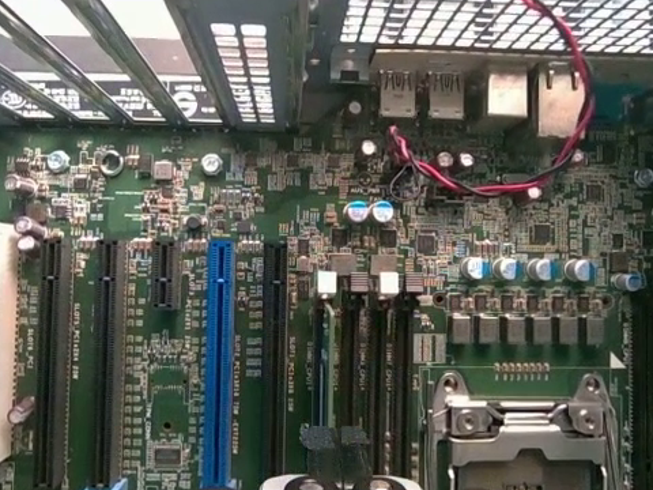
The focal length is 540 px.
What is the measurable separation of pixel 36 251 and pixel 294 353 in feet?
0.340

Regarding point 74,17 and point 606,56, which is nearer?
point 74,17

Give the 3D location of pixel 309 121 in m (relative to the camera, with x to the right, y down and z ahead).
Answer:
(-0.007, -0.048, 0.208)

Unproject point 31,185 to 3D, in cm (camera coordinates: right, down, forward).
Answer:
(-11.2, -2.2, 19.8)

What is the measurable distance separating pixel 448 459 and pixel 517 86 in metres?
0.139

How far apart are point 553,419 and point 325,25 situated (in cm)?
16.6

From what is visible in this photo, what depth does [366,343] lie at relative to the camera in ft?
0.675

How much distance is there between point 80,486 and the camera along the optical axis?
0.198 metres

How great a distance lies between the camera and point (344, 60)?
0.595ft

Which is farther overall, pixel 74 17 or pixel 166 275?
pixel 166 275

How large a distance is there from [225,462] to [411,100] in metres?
0.149

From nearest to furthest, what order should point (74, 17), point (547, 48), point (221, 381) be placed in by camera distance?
point (74, 17) < point (547, 48) < point (221, 381)

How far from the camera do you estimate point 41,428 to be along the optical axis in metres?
0.190

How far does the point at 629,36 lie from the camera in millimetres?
165

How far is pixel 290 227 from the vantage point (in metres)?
0.207

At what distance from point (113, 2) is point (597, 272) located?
0.196 m

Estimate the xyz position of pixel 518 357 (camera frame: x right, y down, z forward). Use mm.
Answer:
(75, 44, 211)

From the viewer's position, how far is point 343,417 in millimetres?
204

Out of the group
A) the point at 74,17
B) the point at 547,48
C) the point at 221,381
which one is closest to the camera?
the point at 74,17

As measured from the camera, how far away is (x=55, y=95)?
16.7cm

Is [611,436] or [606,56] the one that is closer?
[606,56]

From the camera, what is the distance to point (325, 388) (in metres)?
0.203

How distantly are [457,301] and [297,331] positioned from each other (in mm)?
63
